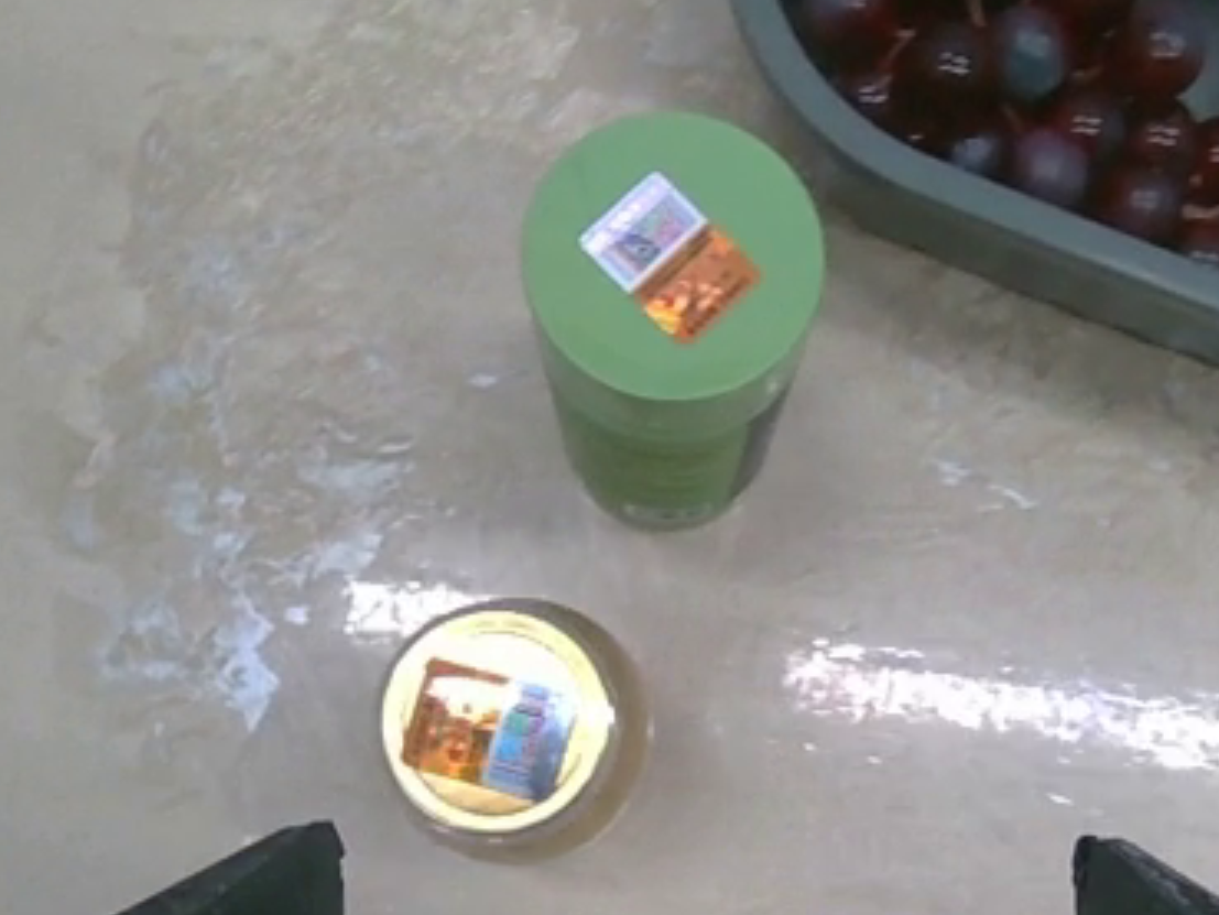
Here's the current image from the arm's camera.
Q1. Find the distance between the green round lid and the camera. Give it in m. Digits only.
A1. 0.207

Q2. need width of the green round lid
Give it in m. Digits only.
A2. 0.048

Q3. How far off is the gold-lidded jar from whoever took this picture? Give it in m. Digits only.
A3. 0.207

